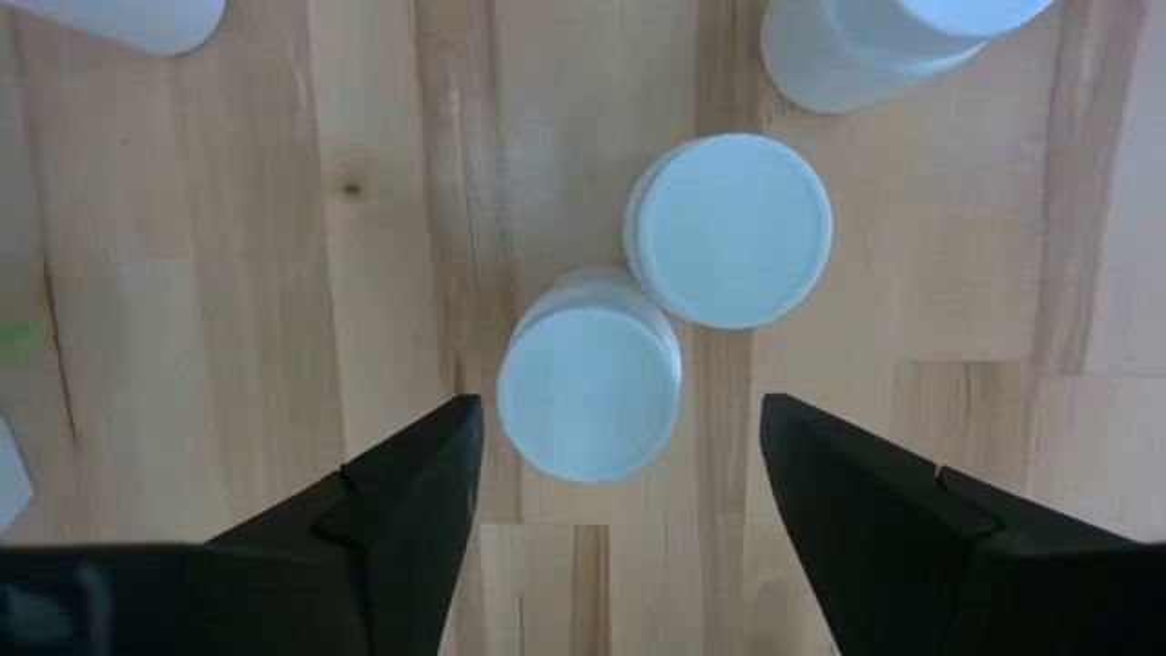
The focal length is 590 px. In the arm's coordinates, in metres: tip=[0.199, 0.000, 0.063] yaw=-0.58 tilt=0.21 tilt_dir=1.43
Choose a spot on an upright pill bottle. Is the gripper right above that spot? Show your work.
Upright pill bottle: at (587, 387)
Where the gripper would land: (634, 420)
Offset right in the image ≈ -0.009 m
Offset up in the image ≈ 0.006 m
Image right, in the arm's axes = (cos(yaw), sin(yaw)) = (cos(-0.58), sin(-0.58)) = (0.836, -0.548)
Image up, in the arm's axes = (-sin(yaw), cos(yaw)) = (0.548, 0.836)
Move = offset right * image right + offset up * image up = -0.009 * (0.836, -0.548) + 0.006 * (0.548, 0.836) = (-0.004, 0.010) m
Goal = tip + move = (0.199, 0.000) + (-0.004, 0.010) = (0.195, 0.010) m
Distance to move = sqrt((-0.004)^2 + 0.010^2) = 0.011 m
Lined up (within 0.02 m)? 0.011 < 0.02, so yes
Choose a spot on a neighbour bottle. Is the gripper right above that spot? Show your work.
Neighbour bottle: at (729, 226)
Where the gripper would land: (634, 420)
Offset right in the image ≈ 0.016 m
Offset up in the image ≈ 0.036 m
Image right, in the arm's axes = (cos(yaw), sin(yaw)) = (cos(-0.58), sin(-0.58)) = (0.836, -0.548)
Image up, in the arm's axes = (-sin(yaw), cos(yaw)) = (0.548, 0.836)
Move = offset right * image right + offset up * image up = 0.016 * (0.836, -0.548) + 0.036 * (0.548, 0.836) = (0.033, 0.021) m
Goal = tip + move = (0.199, 0.000) + (0.033, 0.021) = (0.232, 0.021) m
Distance to move = sqrt(0.033^2 + 0.021^2) = 0.039 m
Lined up (within 0.02 m)? 0.039 >= 0.02, so no
